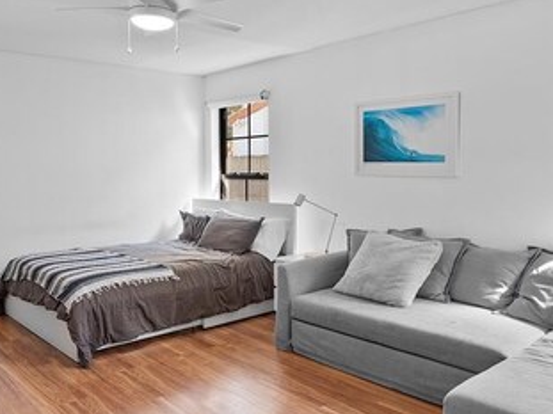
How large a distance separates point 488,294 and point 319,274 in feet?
3.77

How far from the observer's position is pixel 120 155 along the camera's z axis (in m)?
5.63

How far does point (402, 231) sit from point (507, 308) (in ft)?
3.28

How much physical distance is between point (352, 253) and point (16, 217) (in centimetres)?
314

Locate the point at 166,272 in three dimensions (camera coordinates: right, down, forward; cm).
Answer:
(-88, 51, 417)

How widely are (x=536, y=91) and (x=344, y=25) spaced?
1490 millimetres

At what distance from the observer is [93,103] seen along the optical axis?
5.37m

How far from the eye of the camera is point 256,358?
380 cm

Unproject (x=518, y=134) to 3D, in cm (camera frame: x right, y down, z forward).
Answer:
(166, -52, 385)

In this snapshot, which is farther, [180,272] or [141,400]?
[180,272]

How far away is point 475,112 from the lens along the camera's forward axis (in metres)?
4.05

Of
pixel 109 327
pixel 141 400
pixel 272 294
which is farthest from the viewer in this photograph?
pixel 272 294

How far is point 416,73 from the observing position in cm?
434

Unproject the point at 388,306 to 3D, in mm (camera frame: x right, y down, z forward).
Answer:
(707, 632, 3569)

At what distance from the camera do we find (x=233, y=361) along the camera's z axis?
12.2 ft

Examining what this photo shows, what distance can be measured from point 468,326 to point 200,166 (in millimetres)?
4003

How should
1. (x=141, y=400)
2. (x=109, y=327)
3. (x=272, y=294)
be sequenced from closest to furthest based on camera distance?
(x=141, y=400) < (x=109, y=327) < (x=272, y=294)

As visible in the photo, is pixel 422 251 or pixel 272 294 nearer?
pixel 422 251

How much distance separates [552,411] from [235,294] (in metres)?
2.74

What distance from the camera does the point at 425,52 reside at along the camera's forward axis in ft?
14.0

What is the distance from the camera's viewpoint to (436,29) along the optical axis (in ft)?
13.7

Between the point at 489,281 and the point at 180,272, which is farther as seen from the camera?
the point at 180,272

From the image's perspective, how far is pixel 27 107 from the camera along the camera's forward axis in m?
4.90
